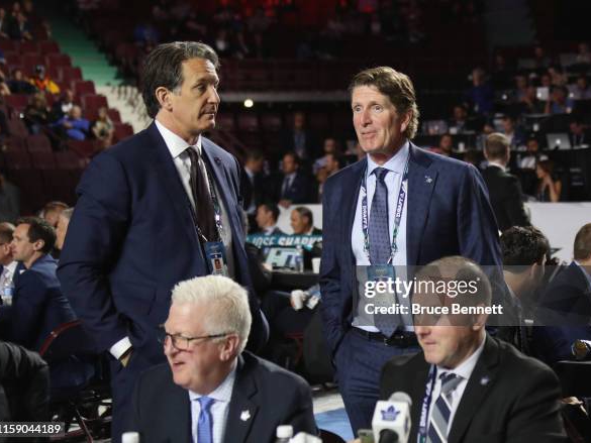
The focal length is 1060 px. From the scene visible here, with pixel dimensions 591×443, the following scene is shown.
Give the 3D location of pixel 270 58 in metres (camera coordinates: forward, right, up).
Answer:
(19.45, -0.46, 3.01)

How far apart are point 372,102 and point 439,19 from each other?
18.6 m

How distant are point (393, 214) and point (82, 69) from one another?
1670 centimetres

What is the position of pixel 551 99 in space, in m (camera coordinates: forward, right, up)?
(15.27, 3.69, 1.76)

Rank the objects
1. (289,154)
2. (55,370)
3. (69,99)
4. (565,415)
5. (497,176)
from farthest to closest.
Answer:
(69,99) → (289,154) → (497,176) → (55,370) → (565,415)

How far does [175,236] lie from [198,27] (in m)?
17.1

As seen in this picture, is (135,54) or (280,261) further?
(135,54)

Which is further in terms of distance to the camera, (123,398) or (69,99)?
(69,99)

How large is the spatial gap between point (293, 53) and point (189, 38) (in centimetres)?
200

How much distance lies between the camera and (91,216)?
3018mm

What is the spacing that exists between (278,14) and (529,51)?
5389 mm

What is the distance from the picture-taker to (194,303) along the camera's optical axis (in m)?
2.48

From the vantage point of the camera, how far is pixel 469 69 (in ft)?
63.1

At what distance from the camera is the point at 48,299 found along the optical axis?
16.7 ft

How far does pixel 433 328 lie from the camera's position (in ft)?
8.23

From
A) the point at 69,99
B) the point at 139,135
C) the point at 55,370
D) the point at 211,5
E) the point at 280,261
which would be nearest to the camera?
the point at 139,135

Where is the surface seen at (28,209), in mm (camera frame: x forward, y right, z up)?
(13583, -3421, 156)

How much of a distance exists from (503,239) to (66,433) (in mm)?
2595

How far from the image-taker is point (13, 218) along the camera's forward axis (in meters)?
12.8

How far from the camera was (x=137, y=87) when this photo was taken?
18223 mm

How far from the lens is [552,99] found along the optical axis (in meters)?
15.2

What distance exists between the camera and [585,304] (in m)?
4.16

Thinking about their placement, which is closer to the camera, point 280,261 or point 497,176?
point 497,176
